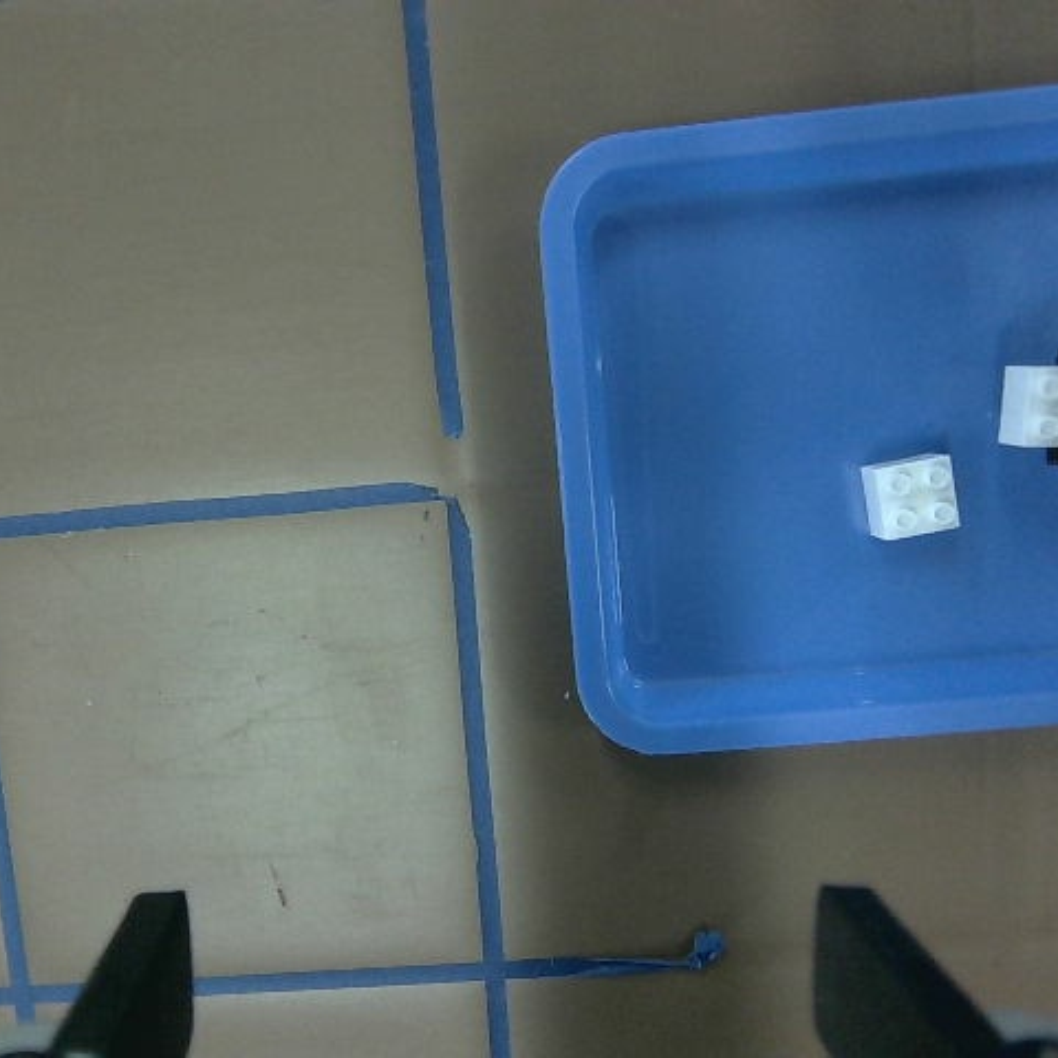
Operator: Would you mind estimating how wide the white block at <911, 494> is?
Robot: 3.6 cm.
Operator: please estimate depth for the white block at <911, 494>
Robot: 44.5 cm.
